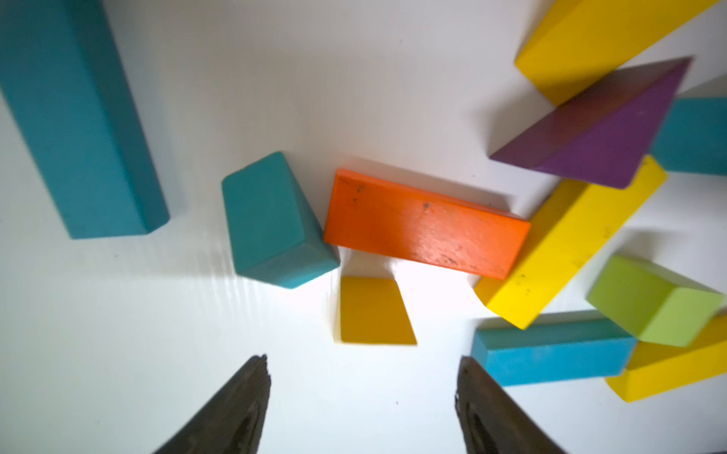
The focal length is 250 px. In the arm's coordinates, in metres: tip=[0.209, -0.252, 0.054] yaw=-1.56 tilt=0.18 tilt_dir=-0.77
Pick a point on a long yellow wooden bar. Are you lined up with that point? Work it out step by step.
Long yellow wooden bar: at (570, 244)
Spot straight below the gripper: (353, 300)
Gap right in the picture ~ 0.100 m
Gap up in the picture ~ 0.032 m
Picture right, in the arm's axes = (cos(yaw), sin(yaw)) = (cos(-1.56), sin(-1.56)) = (0.011, -1.000)
Picture up, in the arm's axes = (-sin(yaw), cos(yaw)) = (1.000, 0.011)
Move = gap right * picture right + gap up * picture up = 0.100 * (0.011, -1.000) + 0.032 * (1.000, 0.011) = (0.033, -0.100) m
Goal = tip + move = (0.209, -0.252) + (0.033, -0.100) = (0.242, -0.352) m
Length of the move = sqrt(0.033**2 + (-0.100)**2) = 0.105 m
Lined up (within 0.02 m)? 0.105 >= 0.02, so no
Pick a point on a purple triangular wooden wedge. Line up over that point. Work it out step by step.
Purple triangular wooden wedge: at (598, 130)
Spot straight below the gripper: (353, 300)
Gap right in the picture ~ 0.082 m
Gap up in the picture ~ 0.079 m
Picture right, in the arm's axes = (cos(yaw), sin(yaw)) = (cos(-1.56), sin(-1.56)) = (0.011, -1.000)
Picture up, in the arm's axes = (-sin(yaw), cos(yaw)) = (1.000, 0.011)
Move = gap right * picture right + gap up * picture up = 0.082 * (0.011, -1.000) + 0.079 * (1.000, 0.011) = (0.080, -0.081) m
Goal = tip + move = (0.209, -0.252) + (0.080, -0.081) = (0.289, -0.333) m
Length of the move = sqrt(0.080**2 + (-0.081)**2) = 0.114 m
Lined up before moving (within 0.02 m)? 0.114 >= 0.02, so no
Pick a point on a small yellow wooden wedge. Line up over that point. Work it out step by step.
Small yellow wooden wedge: at (373, 310)
Spot straight below the gripper: (353, 300)
Gap right in the picture ~ 0.007 m
Gap up in the picture ~ 0.011 m, after correcting for the viewing angle (in raw pixels, the point is below the landing spot)
Picture right, in the arm's axes = (cos(yaw), sin(yaw)) = (cos(-1.56), sin(-1.56)) = (0.011, -1.000)
Picture up, in the arm's axes = (-sin(yaw), cos(yaw)) = (1.000, 0.011)
Move = gap right * picture right + gap up * picture up = 0.007 * (0.011, -1.000) + 0.011 * (1.000, 0.011) = (0.011, -0.007) m
Goal = tip + move = (0.209, -0.252) + (0.011, -0.007) = (0.220, -0.259) m
Length of the move = sqrt(0.011**2 + (-0.007)**2) = 0.013 m
Lined up before moving (within 0.02 m)? 0.013 < 0.02, so yes
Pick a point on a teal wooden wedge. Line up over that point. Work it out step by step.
Teal wooden wedge: at (272, 220)
Spot straight below the gripper: (353, 300)
Gap right in the picture ~ -0.031 m
Gap up in the picture ~ 0.050 m
Picture right, in the arm's axes = (cos(yaw), sin(yaw)) = (cos(-1.56), sin(-1.56)) = (0.011, -1.000)
Picture up, in the arm's axes = (-sin(yaw), cos(yaw)) = (1.000, 0.011)
Move = gap right * picture right + gap up * picture up = -0.031 * (0.011, -1.000) + 0.050 * (1.000, 0.011) = (0.050, 0.032) m
Goal = tip + move = (0.209, -0.252) + (0.050, 0.032) = (0.259, -0.220) m
Length of the move = sqrt(0.050**2 + 0.032**2) = 0.059 m
Lined up before moving (within 0.02 m)? 0.059 >= 0.02, so no
